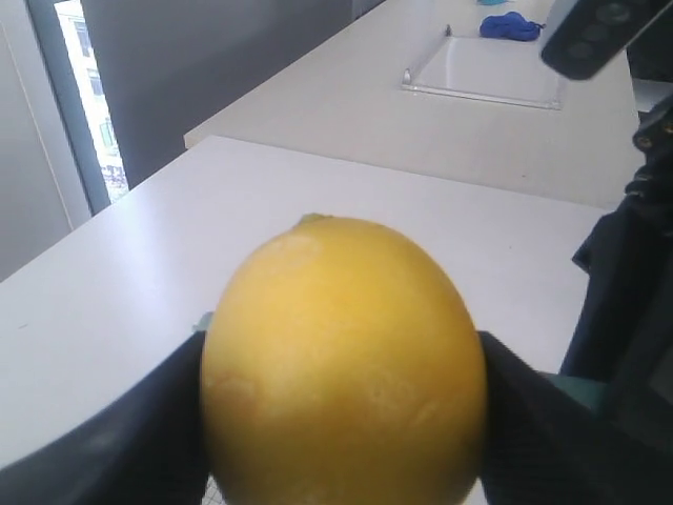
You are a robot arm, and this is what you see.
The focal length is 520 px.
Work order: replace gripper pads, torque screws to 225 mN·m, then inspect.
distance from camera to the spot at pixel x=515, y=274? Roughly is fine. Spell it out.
Fifty-five centimetres
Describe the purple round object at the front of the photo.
The round object at the front is yellow-orange, not purple.
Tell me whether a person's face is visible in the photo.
No, there is no face in view.
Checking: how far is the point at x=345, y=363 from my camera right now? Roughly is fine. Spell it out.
Eight centimetres
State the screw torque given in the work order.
225 mN·m
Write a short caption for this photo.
Close-up from a gripper above a white surface
